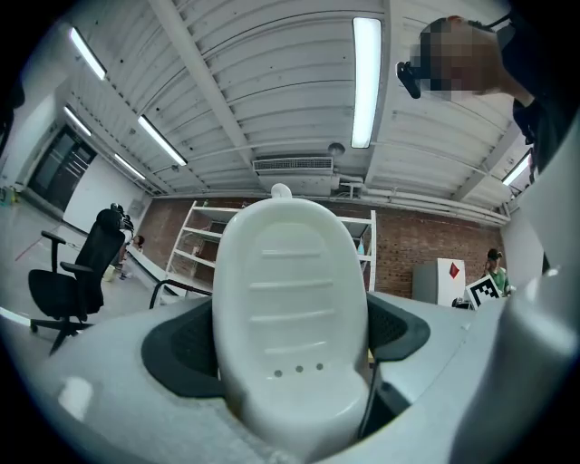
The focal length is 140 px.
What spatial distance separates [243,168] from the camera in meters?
2.431

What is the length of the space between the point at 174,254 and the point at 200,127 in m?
2.105

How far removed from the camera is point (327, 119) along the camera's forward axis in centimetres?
131.6

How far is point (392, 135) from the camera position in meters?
1.224

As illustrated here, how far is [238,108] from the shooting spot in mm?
1334

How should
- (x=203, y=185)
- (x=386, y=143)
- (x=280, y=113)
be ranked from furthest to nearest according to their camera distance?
(x=203, y=185)
(x=280, y=113)
(x=386, y=143)

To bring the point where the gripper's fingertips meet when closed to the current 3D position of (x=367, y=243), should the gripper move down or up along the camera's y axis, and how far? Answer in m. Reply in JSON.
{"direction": "down", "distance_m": 0.142}

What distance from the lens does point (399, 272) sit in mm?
1614

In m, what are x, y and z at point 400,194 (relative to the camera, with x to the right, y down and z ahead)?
(1.577, -0.490, 1.634)

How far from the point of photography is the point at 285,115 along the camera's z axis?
137.4 centimetres

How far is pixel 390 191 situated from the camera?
5.493ft

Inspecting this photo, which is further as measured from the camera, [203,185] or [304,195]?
[203,185]

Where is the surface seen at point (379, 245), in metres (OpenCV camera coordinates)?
(1.330, 0.255, 1.839)

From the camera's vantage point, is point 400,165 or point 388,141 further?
point 400,165

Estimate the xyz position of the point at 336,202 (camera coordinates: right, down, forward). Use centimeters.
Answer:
(78.5, -44.2, 224.9)

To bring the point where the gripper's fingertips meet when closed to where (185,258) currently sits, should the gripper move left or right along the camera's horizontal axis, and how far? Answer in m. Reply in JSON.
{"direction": "left", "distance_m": 2.155}

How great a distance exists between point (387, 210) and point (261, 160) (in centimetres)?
218.7

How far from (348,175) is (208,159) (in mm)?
2623

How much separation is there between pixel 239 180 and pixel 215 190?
2.595 ft

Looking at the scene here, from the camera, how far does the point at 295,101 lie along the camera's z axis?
118.6 centimetres

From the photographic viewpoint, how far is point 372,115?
889mm

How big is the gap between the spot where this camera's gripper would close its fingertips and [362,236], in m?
1.878

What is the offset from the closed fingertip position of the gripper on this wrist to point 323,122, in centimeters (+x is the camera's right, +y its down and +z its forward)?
(38.8, -131.6, 126.0)

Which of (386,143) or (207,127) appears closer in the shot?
(386,143)

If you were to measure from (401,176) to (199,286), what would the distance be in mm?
3566

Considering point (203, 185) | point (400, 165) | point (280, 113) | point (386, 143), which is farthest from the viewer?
point (203, 185)

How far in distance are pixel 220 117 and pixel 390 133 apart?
207.2 centimetres
